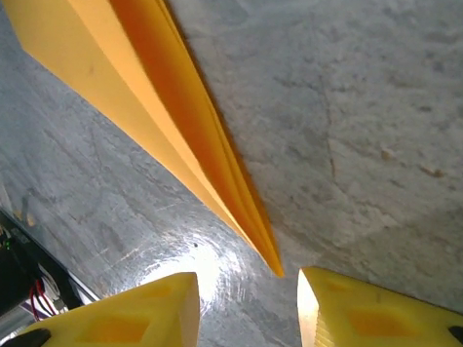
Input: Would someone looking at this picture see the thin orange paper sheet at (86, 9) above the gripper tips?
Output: Yes.
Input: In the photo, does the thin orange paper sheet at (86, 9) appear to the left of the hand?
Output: Yes.
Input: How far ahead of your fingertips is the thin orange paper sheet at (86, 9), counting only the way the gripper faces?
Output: 4.8 centimetres.
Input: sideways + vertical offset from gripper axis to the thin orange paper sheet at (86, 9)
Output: Left 4.7 centimetres, up 6.0 centimetres.
